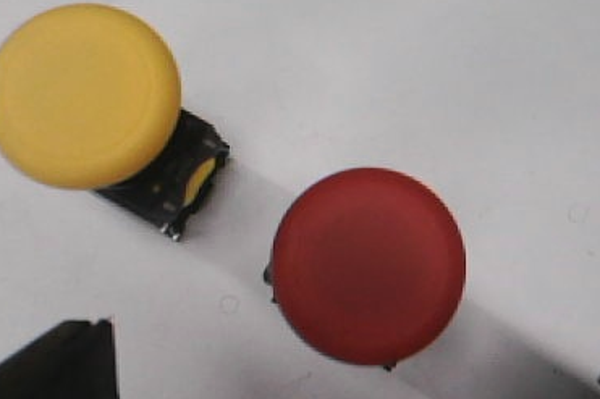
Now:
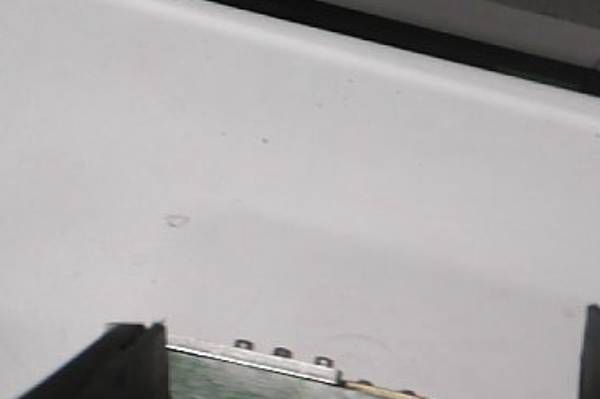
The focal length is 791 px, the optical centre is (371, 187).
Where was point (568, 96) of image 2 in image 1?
out of view
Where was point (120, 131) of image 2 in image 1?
[591, 17]
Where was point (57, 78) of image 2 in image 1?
out of view
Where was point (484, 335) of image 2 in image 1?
out of view
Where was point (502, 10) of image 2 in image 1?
out of view
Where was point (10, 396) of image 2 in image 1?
hidden
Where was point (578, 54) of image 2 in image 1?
out of view
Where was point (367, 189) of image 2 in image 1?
out of view
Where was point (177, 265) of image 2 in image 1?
out of view
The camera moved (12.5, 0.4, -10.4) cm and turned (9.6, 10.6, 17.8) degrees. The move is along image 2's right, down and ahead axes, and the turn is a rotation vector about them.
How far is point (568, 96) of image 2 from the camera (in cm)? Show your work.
Same point in image 1: out of view, so can't triangulate
Depth ~ 40.7 cm
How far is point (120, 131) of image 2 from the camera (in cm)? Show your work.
Same point in image 1: (591, 17)
Lens distortion: small
With the camera's turn undone = (591, 17) rotated by (-9.6, -10.6, -17.8) degrees = (399, 119)
Disparity in x = 399 - 120 = 279 px
Pixels from centre = 399 - 371 = 28 px
Depth = (focal length * move right - pixels from centre * move ahead) / disparity = (791 * 12.5 - 28 * (-10.4)) / 279 = (9887.5 - (-291.2)) / 279 = 10178.7 / 279 = 36.5 cm
